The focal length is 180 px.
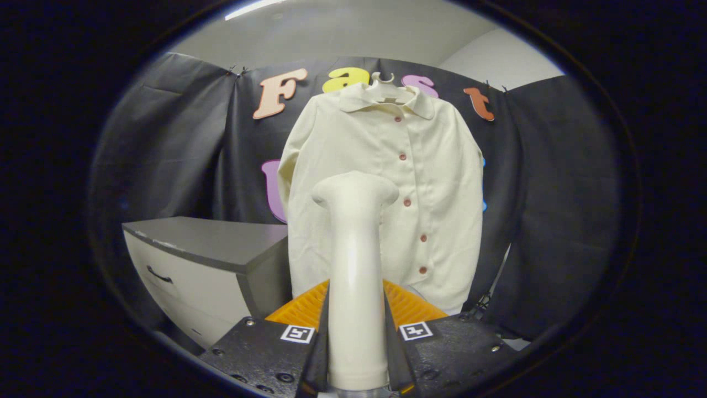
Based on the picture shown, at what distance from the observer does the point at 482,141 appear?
2.283 ft

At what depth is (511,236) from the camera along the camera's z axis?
0.690m

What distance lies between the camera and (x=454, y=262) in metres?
0.320

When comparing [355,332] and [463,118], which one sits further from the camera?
[463,118]

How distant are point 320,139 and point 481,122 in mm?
898

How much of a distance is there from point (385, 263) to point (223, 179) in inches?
29.90

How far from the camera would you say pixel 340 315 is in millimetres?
88

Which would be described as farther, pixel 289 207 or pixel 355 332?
pixel 289 207

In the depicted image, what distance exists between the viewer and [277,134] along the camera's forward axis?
655 millimetres

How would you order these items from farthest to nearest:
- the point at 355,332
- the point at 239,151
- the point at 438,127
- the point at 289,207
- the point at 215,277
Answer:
the point at 239,151 → the point at 438,127 → the point at 289,207 → the point at 215,277 → the point at 355,332

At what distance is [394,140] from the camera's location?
1.123ft

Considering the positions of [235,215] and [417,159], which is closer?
[417,159]

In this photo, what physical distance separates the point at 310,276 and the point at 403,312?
0.846ft

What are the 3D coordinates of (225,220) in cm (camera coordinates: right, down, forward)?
(-57.4, 7.3, 63.3)

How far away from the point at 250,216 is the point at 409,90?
815mm

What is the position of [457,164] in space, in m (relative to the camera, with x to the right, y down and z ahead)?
(0.219, -0.106, 0.348)

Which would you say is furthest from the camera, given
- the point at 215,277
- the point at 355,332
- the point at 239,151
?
the point at 239,151

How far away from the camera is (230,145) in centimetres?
64.0

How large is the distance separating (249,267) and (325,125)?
1.085 feet

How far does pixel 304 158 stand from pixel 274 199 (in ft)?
1.509

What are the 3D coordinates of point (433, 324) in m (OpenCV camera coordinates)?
(0.037, 0.066, 0.064)

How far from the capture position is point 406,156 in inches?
13.44

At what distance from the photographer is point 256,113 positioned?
25.11 inches
